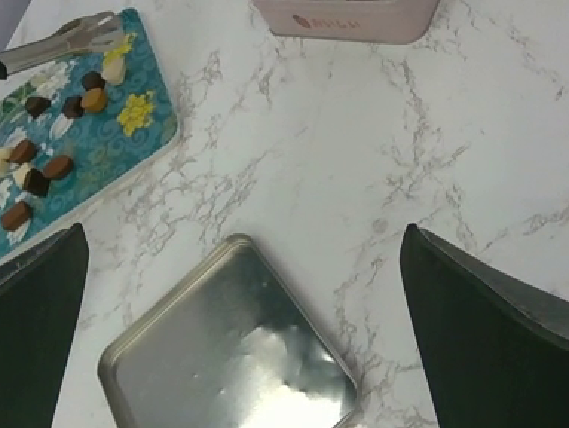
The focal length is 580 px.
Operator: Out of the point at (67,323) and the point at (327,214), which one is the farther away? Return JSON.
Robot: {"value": "point at (327,214)"}
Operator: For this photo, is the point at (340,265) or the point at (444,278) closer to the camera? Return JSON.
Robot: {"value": "point at (444,278)"}
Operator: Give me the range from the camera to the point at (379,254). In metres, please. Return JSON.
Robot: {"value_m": 0.467}
